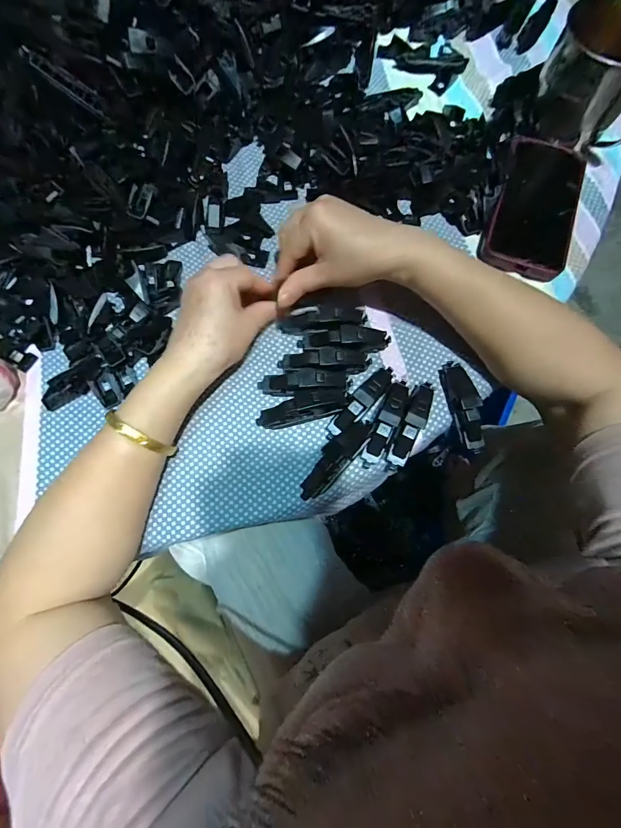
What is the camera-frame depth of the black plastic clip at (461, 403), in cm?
31.6
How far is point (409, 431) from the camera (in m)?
0.30
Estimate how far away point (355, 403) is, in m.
0.30
